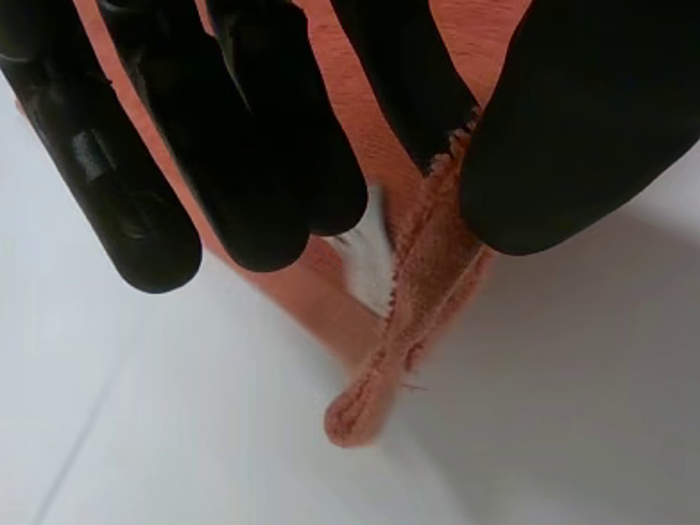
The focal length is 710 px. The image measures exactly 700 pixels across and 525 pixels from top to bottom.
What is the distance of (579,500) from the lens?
18.3 cm

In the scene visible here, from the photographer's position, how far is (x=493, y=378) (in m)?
0.203

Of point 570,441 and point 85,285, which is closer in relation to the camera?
point 570,441

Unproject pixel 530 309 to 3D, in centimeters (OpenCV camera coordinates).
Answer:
(5.1, 1.3, 20.0)

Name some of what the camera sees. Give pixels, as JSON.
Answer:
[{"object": "orange towel", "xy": [425, 262]}]

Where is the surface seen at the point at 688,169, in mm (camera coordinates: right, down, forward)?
(89, -24, 184)

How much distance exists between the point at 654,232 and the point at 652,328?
26mm

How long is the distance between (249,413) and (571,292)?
12.1 cm

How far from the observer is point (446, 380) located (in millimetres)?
209

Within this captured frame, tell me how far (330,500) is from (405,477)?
28mm

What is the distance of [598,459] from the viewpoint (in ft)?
0.599

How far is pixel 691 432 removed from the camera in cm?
17.3

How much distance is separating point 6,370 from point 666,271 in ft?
0.978

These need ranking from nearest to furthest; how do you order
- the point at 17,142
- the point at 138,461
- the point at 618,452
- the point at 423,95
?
the point at 423,95 → the point at 618,452 → the point at 138,461 → the point at 17,142

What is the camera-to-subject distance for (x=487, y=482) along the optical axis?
7.74 inches

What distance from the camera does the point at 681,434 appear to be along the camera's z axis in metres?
0.174

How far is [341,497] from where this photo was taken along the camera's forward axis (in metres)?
0.221

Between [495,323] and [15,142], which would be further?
[15,142]
